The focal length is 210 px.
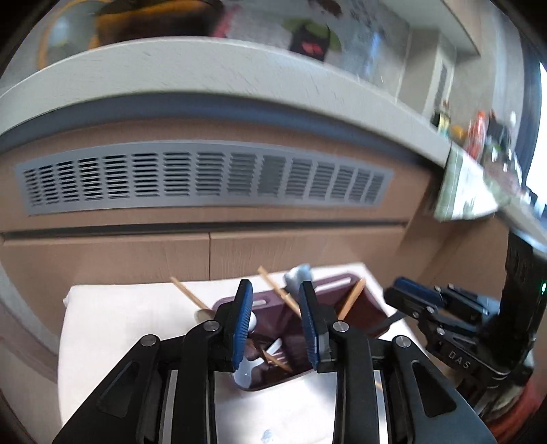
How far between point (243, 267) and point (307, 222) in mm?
124

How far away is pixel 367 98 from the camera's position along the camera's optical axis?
197 millimetres

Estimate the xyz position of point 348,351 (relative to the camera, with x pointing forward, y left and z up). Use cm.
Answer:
(6.4, -2.7, -4.3)

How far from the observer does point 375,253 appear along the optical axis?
1.451 feet

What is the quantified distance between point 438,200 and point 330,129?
31.0cm

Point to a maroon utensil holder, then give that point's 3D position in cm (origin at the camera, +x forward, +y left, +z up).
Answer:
(368, 307), at (22.8, -11.6, -9.4)

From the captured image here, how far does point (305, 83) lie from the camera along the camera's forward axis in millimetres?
171

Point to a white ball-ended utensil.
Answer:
[252, 320]

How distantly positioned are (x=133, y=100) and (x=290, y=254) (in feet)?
1.031

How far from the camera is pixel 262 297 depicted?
0.665 ft

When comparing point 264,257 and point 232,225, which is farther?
point 264,257

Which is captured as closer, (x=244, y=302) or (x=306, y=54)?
(x=244, y=302)

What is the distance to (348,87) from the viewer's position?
184 mm

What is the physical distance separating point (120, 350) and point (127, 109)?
0.287m

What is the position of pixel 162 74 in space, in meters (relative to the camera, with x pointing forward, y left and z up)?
(0.125, 0.095, 0.135)

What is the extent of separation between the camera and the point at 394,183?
0.332 metres

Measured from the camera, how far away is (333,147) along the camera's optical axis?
0.833 feet

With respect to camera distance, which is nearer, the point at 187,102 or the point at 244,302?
the point at 244,302

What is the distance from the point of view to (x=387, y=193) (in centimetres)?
34.0
